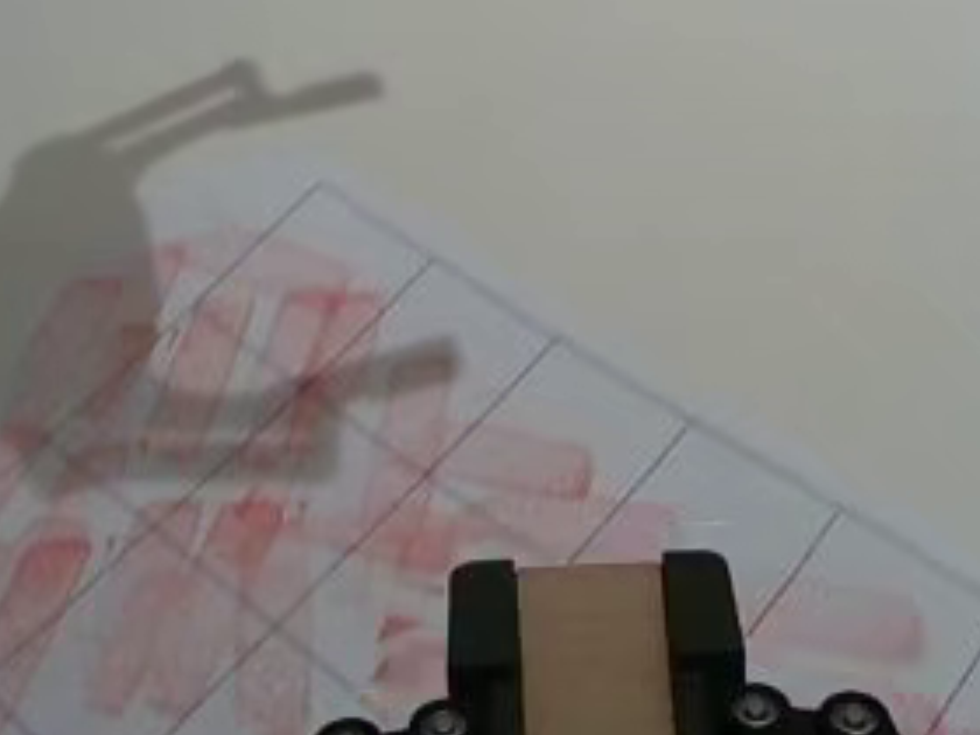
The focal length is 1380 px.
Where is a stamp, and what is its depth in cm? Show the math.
Pixel: (593, 719)
Endpoints: (522, 726), (673, 719)
Apparent size = sqrt((673 - 522)**2 + (726 - 719)**2) = 151 px
True size ~ 1.6 cm
Distance = focal length * true size / apparent size = 1380 * 1.6 / 151 = 14.6 cm
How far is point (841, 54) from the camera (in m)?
0.318
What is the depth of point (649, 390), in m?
0.264
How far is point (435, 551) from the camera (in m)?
0.244
